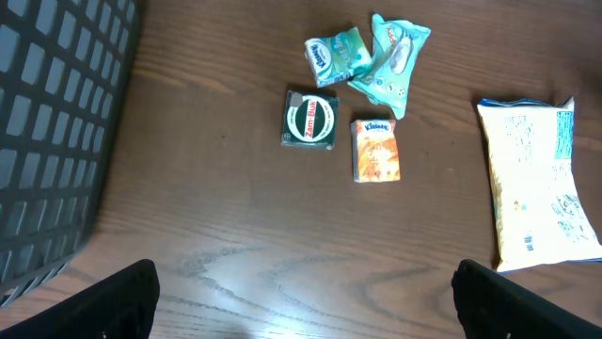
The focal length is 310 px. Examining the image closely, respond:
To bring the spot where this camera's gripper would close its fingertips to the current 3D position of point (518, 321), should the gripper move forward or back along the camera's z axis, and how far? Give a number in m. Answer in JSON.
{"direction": "back", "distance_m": 0.028}

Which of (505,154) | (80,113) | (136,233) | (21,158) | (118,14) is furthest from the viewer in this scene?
(505,154)

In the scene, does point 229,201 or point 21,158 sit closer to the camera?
point 21,158

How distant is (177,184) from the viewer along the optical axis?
36.6 centimetres

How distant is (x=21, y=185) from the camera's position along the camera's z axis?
0.698 feet

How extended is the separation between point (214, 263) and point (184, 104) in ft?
0.64

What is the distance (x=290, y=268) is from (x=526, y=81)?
0.41 metres

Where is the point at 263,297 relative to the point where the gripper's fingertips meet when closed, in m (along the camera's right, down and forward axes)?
(-0.047, 0.119, 0.271)

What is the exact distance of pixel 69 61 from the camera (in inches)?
9.43

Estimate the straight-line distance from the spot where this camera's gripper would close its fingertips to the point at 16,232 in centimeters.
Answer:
24.0

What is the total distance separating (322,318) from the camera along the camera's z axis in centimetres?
37.1

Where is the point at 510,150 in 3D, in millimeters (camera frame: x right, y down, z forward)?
(264, -25, 387)

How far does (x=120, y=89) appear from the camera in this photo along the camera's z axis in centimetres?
34.2

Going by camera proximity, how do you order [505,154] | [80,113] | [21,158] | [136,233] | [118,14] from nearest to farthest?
[21,158]
[80,113]
[118,14]
[136,233]
[505,154]

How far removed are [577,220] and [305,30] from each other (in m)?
0.41

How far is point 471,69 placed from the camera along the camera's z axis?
41.1 centimetres

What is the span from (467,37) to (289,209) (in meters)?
0.34

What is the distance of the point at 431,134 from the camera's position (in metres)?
0.40

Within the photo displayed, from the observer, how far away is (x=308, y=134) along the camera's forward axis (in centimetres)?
36.0

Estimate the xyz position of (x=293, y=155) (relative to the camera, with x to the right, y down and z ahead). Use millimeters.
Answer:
(-12, -18, 381)

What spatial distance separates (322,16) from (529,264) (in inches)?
16.04

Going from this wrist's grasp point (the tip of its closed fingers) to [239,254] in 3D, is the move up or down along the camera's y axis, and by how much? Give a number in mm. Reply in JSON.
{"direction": "down", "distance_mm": 68}

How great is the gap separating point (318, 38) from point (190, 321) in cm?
38.3

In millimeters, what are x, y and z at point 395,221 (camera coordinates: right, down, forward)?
(116, 65, 387)

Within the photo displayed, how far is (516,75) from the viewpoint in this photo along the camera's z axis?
417 millimetres

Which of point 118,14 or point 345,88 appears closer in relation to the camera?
point 118,14
